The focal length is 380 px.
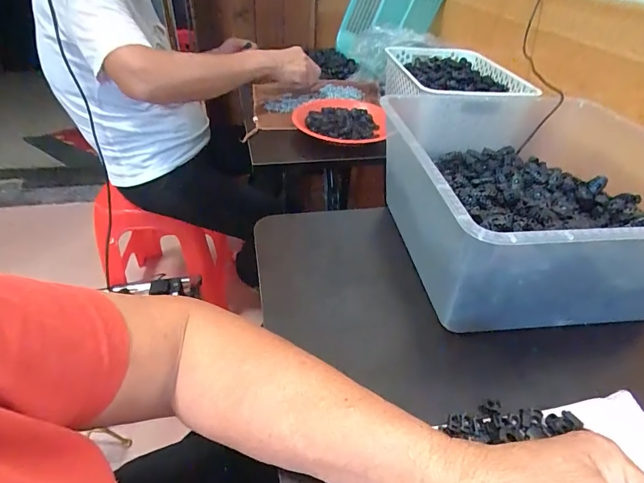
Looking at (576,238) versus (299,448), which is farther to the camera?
(576,238)

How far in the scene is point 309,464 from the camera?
24.1 centimetres

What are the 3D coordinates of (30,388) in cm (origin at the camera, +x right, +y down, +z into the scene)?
(-14.7, 7.4, 19.2)

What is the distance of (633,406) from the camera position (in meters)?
0.302

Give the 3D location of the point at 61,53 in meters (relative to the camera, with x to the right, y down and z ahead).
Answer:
(-0.491, -0.354, 0.714)

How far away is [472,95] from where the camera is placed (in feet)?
1.993

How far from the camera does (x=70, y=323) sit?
224 millimetres

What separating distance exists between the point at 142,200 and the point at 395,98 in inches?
28.76

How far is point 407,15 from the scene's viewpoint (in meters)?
0.964

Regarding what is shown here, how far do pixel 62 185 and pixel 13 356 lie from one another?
6.236 feet

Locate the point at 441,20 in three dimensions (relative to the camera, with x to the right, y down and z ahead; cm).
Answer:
(31.6, -58.6, 100.5)

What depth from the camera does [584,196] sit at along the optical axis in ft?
1.514

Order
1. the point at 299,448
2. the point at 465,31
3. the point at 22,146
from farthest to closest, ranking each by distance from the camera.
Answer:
the point at 22,146
the point at 465,31
the point at 299,448

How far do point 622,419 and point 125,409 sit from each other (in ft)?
1.250

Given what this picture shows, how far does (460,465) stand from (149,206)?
37.92 inches

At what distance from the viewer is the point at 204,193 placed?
40.26 inches

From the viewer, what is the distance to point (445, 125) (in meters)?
0.646

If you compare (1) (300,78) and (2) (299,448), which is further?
(1) (300,78)

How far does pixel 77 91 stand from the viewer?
75.5cm

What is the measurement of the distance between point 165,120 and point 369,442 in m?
0.879

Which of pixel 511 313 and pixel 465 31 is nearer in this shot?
pixel 511 313

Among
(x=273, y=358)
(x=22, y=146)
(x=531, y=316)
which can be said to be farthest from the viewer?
(x=22, y=146)

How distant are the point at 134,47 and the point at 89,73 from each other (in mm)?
187
